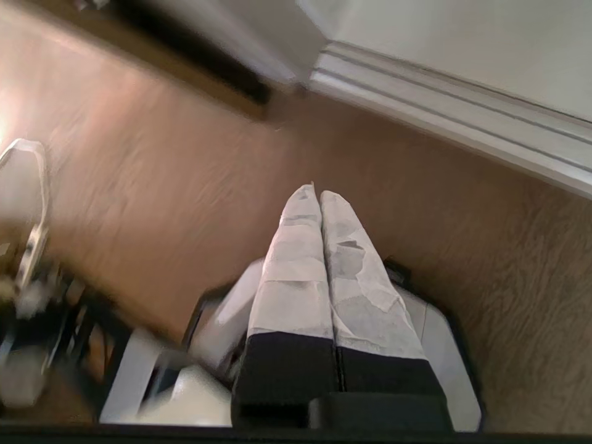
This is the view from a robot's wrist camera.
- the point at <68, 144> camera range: 1.449 meters
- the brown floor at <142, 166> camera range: 1.257 meters
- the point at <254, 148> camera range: 1.050 meters
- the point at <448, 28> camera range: 0.745 meters
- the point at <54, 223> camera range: 1.488 meters
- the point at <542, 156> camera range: 0.716 meters
